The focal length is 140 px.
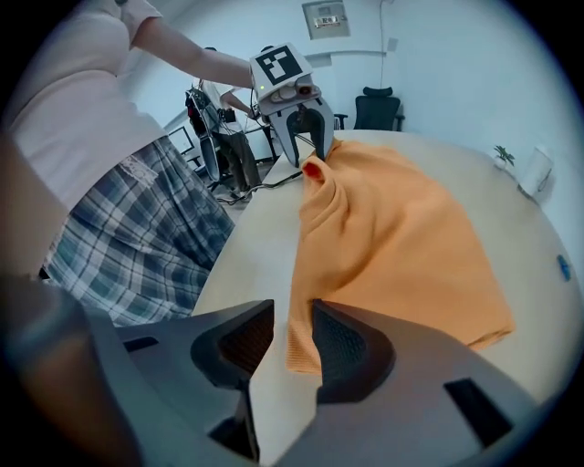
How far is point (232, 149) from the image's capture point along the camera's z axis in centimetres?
111.7

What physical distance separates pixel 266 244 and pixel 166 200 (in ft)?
0.661

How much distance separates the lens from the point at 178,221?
21.3 centimetres

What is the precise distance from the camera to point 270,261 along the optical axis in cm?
15.7

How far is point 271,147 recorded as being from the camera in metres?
1.700

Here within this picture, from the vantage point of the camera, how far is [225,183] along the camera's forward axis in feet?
5.964

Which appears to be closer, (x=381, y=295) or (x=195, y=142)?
(x=381, y=295)

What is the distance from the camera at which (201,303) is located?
5.44 inches

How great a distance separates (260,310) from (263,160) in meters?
2.397

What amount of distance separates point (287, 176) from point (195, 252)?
0.832ft

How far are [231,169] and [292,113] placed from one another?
4.629 feet

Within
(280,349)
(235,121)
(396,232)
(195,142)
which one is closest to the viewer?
(280,349)

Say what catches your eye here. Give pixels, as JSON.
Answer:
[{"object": "hem", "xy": [306, 351]}]

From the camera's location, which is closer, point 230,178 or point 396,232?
point 396,232

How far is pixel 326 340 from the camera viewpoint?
7.3 cm

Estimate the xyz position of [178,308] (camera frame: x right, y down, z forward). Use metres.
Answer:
(-0.185, 0.122, 0.167)

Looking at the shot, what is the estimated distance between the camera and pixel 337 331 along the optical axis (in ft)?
0.206

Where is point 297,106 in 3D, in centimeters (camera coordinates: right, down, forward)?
(0.6, -21.0, 18.1)
